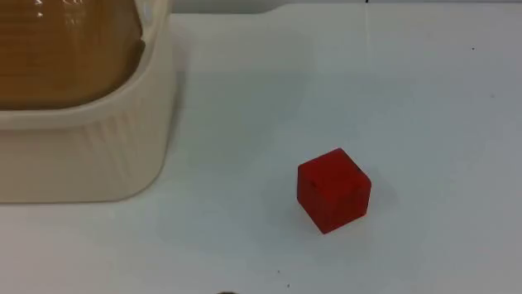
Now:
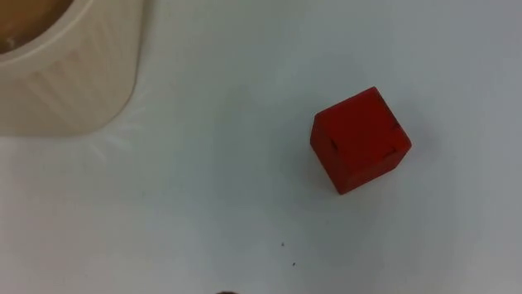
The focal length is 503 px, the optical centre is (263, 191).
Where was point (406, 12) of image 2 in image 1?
[365, 118]
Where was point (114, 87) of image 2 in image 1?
[148, 161]
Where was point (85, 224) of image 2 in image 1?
[117, 261]
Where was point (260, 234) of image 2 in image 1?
[259, 264]
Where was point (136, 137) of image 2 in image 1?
[161, 201]
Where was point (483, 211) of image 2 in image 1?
[440, 243]
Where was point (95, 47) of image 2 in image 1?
[139, 121]
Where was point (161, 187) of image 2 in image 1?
[179, 234]
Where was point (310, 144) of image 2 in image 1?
[297, 199]
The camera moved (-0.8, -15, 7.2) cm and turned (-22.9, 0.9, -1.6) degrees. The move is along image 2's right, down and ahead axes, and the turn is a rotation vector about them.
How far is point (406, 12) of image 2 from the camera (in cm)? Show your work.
In image 1: (365, 118)
Lens distortion: small
With the camera's turn undone = (365, 118) rotated by (22.9, -0.9, 1.6) degrees = (377, -109)
Parallax in y = -109 - 12 = -121 px
Pixels from centre = -109 - 191 = -300 px
Depth = (focal length * move down - pixels from centre * move ahead) / parallax = (503 * (-15) - (-300) * 7.2) / (-121) = (-7545 - (-2160)) / (-121) = -5385 / (-121) = 44.5 cm
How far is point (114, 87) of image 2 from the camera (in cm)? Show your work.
In image 1: (148, 161)
Lens distortion: small
With the camera's turn undone = (148, 161) rotated by (22.9, -0.9, 1.6) degrees = (130, -62)
Parallax in y = -62 - 87 = -149 px
Pixels from centre = -62 - 191 = -253 px
Depth = (focal length * move down - pixels from centre * move ahead) / parallax = (503 * (-15) - (-253) * 7.2) / (-149) = (-7545 - (-1821.6)) / (-149) = -5723.4 / (-149) = 38.4 cm
